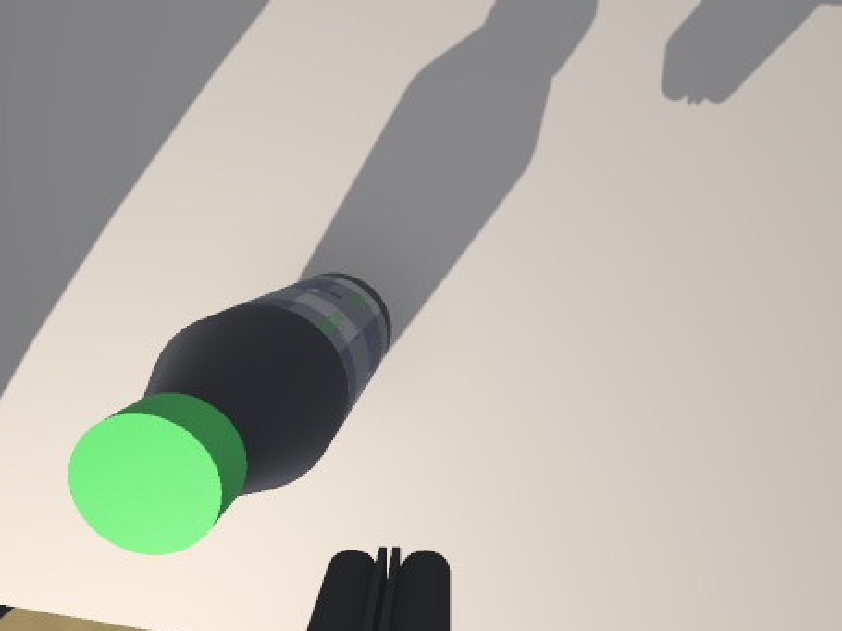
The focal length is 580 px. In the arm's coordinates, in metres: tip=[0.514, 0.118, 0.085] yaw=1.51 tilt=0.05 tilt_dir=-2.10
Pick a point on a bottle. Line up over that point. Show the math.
Bottle: pixel (247, 404)
Spot straight below the gripper: (437, 373)
Error right in the image ≈ -0.036 m
Error up in the image ≈ 0.030 m (as if seen from straight overhead; perspective puts the point's pixel below the landing spot)
Image right, in the arm's axes = (cos(yaw), sin(yaw)) = (cos(1.51), sin(1.51)) = (0.061, 0.998)
Image up, in the arm's axes = (-sin(yaw), cos(yaw)) = (-0.998, 0.061)
Move = error right * image right + error up * image up = -0.036 * (0.061, 0.998) + 0.030 * (-0.998, 0.061) = (-0.032, -0.034) m
New position = tip + move = (0.514, 0.118) + (-0.032, -0.034) = (0.482, 0.084) m
Distance to move = sqrt((-0.032)^2 + (-0.034)^2) = 0.047 m
Already lined up (within 0.02 m)? 0.047 >= 0.02, so no
